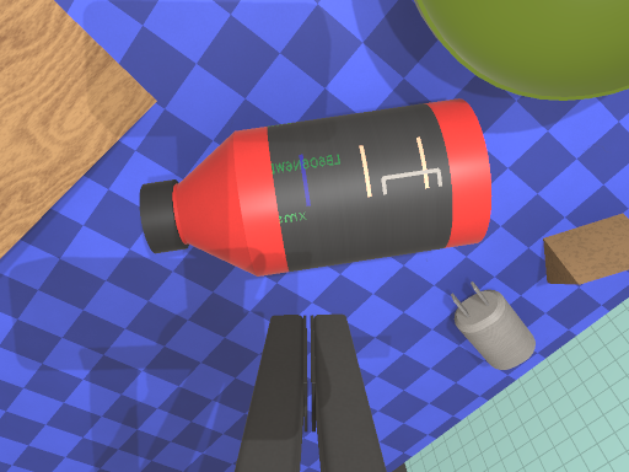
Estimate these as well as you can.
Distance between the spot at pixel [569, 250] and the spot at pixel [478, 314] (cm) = 5.8 cm
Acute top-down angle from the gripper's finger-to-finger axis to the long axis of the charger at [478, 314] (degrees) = 53°
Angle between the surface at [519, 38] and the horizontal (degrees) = 48°
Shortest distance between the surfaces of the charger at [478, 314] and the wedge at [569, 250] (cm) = 2.6 cm
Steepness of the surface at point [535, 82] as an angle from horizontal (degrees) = 82°
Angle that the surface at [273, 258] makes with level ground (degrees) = 17°
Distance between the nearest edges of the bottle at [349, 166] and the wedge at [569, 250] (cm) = 6.8 cm
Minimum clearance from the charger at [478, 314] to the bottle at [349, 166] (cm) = 5.5 cm
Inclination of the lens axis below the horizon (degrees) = 55°
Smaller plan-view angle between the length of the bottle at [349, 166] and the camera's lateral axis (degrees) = 6°
